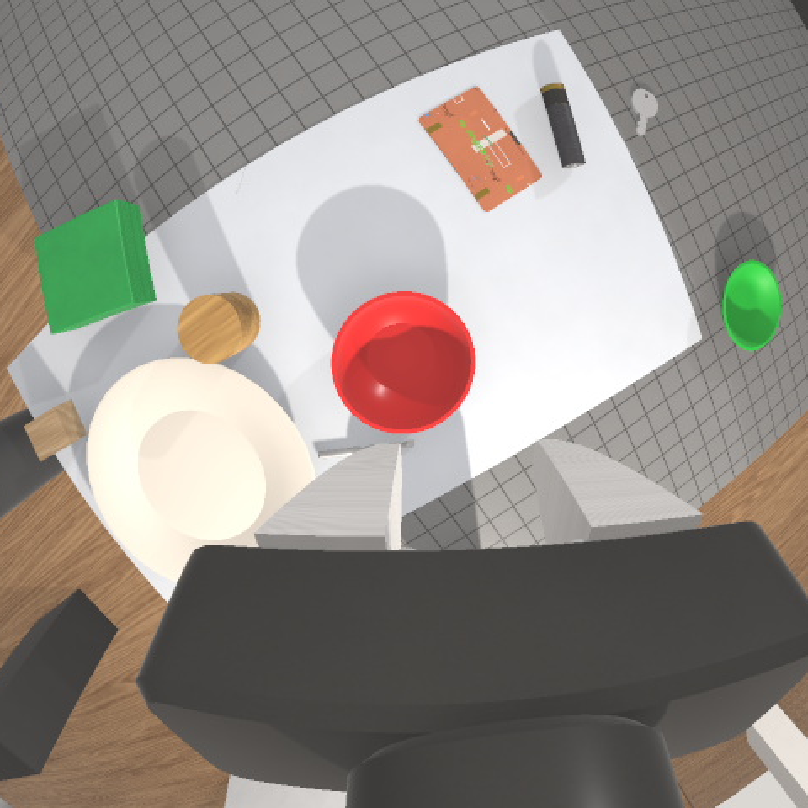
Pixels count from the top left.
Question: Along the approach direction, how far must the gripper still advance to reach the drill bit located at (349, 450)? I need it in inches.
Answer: about 6.2 inches

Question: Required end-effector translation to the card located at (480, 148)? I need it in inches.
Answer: 1.0 inches right; 4.1 inches up; 8.8 inches forward

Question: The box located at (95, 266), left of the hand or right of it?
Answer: left

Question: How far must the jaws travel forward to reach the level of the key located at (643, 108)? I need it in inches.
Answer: about 9.9 inches

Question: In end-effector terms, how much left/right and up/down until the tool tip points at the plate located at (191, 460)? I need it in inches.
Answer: 7.8 inches left; 4.2 inches down

